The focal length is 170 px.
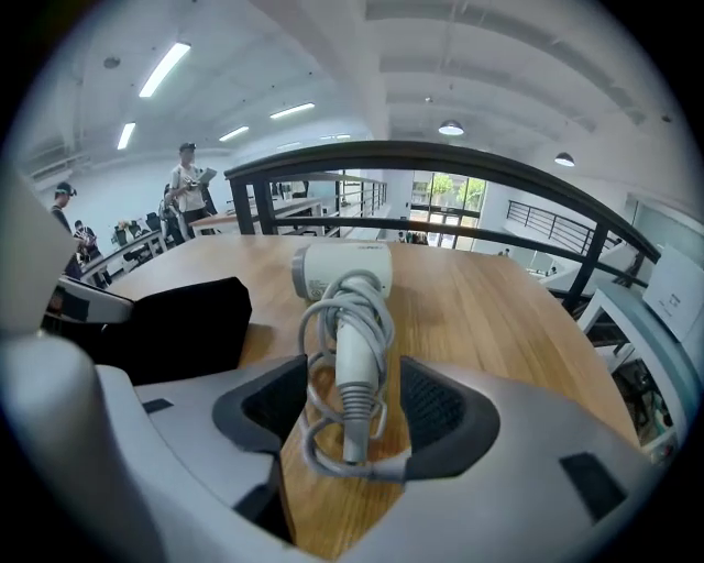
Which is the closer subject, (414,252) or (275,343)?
(275,343)

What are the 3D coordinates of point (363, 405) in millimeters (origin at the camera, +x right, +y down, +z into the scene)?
(7, 70, 77)

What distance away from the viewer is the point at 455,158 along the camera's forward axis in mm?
330

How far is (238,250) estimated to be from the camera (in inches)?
15.75

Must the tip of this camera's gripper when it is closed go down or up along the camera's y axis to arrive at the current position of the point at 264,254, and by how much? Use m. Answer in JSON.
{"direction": "up", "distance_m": 0.106}

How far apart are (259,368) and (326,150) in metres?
0.530

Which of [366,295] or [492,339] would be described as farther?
[492,339]

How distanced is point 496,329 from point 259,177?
2.432 feet

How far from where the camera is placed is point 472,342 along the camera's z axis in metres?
0.153

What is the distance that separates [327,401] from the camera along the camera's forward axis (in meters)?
0.116

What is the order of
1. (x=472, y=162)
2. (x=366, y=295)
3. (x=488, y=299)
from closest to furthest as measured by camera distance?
(x=366, y=295) → (x=488, y=299) → (x=472, y=162)

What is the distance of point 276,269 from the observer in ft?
0.984

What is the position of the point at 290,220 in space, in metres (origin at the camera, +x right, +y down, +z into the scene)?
(-0.221, -0.207, 0.574)

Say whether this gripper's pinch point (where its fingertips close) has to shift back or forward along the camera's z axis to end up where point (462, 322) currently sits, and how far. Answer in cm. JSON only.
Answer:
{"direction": "forward", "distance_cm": 7.3}

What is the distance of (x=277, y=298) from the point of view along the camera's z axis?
0.741 ft

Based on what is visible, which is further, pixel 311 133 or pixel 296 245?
pixel 311 133

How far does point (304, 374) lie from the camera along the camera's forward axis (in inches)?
3.37

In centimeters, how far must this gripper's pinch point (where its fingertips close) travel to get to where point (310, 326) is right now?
8.5

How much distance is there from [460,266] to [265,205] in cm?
67.2

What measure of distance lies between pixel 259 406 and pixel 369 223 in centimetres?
51.8

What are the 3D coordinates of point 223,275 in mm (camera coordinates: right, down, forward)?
(-254, -3, 285)

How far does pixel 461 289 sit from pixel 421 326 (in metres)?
0.116

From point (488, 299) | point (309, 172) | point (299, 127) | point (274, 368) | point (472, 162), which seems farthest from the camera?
point (299, 127)

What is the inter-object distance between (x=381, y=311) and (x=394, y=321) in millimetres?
77

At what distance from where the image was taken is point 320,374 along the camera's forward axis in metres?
0.140

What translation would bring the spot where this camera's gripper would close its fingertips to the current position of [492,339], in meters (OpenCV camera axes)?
(0.171, 0.019, 0.045)

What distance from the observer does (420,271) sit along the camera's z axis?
11.39 inches
